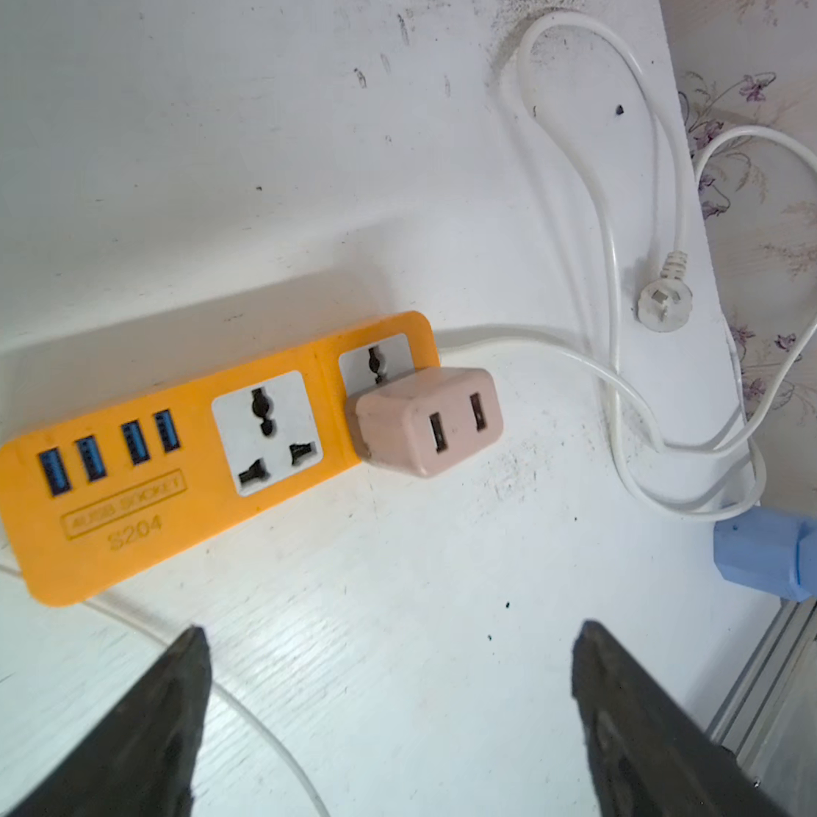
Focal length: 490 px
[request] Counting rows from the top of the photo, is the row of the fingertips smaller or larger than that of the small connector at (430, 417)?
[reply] The row number is larger for the fingertips.
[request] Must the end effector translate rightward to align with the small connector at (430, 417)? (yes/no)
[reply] yes
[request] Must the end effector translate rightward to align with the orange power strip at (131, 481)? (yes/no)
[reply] no
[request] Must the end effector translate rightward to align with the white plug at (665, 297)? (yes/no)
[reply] yes
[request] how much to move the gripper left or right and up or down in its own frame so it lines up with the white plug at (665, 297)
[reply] Shift 18.6 centimeters right and 2.4 centimeters down.
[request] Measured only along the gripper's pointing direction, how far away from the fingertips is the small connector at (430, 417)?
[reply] Roughly 7.6 centimeters ahead of the tips.
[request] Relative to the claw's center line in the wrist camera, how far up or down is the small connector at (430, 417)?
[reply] Estimate: 0.2 centimeters up.
